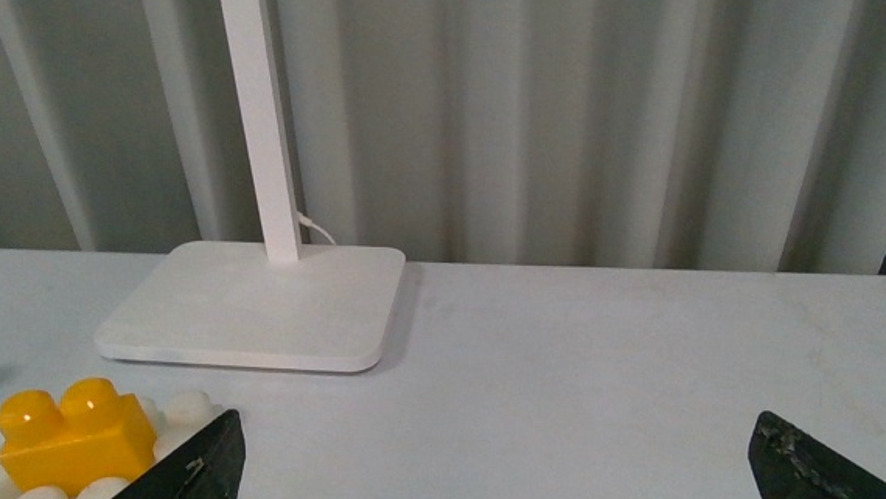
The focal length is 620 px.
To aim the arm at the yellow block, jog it 6.6 inches left and 5.4 inches down.
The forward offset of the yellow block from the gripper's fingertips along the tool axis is 5.5 inches.
